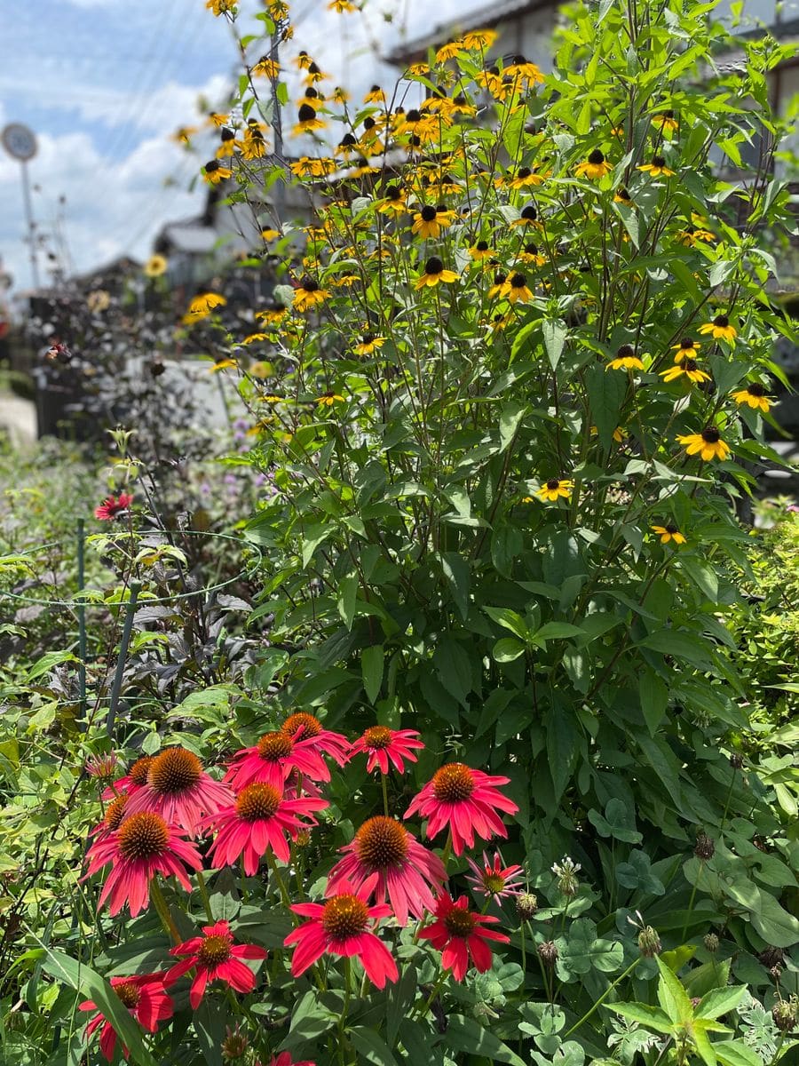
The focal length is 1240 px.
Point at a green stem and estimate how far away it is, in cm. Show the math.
Pixel: (603, 997)
Edges: (564, 1038), (641, 955)
Size in pixels = sqrt((641 - 564)^2 + (1038 - 955)^2) = 113 px
Real size ≈ 9.0 cm
Depth = focal length * real size / size in pixels = 1240 * 9.0 / 113 = 98.8 cm
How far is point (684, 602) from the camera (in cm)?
124.6
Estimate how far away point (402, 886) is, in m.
0.86
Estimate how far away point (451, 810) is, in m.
0.90
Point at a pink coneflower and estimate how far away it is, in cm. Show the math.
Pixel: (259, 825)
Edges: (211, 848), (326, 799)
Size in pixels = sqrt((326 - 211)^2 + (848 - 799)^2) = 125 px
Real size ≈ 9.0 cm
Depth = focal length * real size / size in pixels = 1240 * 9.0 / 125 = 89.3 cm
